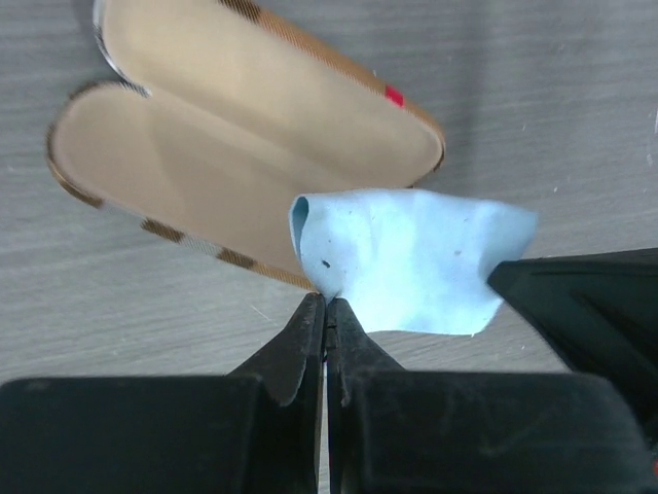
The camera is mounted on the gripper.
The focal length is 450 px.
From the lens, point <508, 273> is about 19.1 cm away.
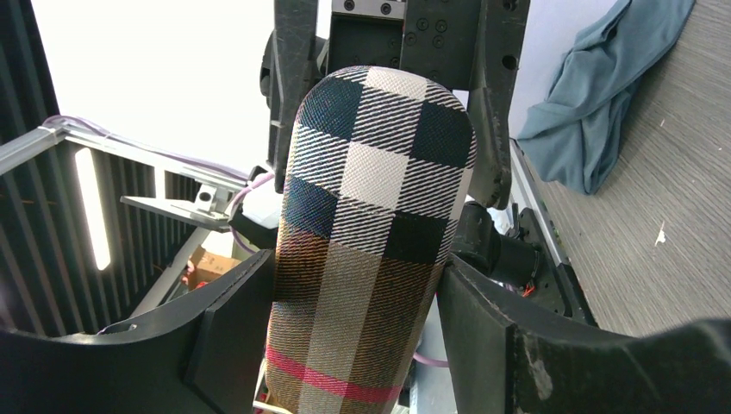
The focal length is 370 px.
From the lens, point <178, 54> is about 68.8 cm away.
